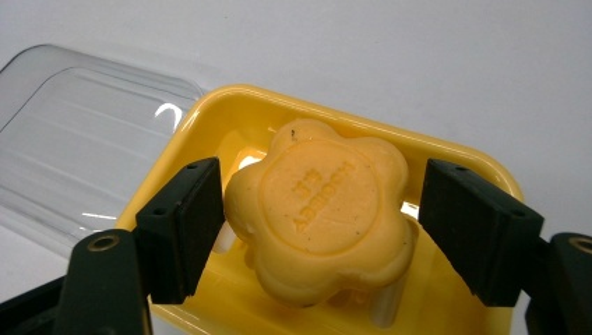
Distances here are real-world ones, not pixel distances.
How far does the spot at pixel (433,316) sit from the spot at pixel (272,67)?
around 15 cm
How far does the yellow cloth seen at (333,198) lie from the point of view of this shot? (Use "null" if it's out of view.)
null
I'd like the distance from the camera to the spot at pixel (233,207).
around 9 cm
